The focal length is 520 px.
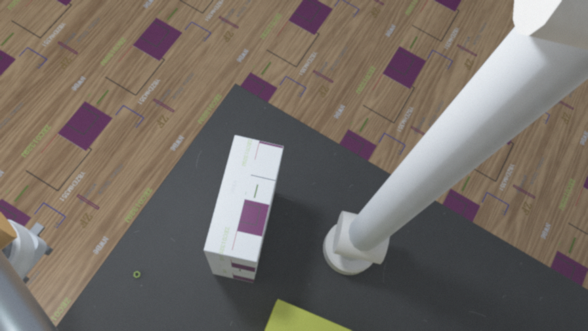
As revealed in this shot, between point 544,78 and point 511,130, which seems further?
point 511,130

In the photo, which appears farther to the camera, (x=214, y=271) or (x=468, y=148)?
(x=214, y=271)

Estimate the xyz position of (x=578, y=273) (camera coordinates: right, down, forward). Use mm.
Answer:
(894, 339, 1623)

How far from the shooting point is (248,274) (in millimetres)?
766

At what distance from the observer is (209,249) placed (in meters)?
0.640

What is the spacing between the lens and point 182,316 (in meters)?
0.818

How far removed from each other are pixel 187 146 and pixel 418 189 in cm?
124.5

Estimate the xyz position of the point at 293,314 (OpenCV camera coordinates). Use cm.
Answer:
(-0.1, 22.4, 77.8)

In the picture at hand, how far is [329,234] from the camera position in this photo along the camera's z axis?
850mm

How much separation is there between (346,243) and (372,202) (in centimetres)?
15.2

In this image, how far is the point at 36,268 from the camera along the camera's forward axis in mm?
1477

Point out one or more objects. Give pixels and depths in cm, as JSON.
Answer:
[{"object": "box", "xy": [243, 208], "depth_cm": 66.1}]

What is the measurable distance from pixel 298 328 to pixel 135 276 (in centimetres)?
27.3

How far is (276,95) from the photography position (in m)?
1.731

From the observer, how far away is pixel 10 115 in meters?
1.620

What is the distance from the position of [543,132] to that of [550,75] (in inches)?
65.37

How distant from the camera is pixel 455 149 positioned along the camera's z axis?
396 mm

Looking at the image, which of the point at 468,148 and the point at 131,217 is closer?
the point at 468,148
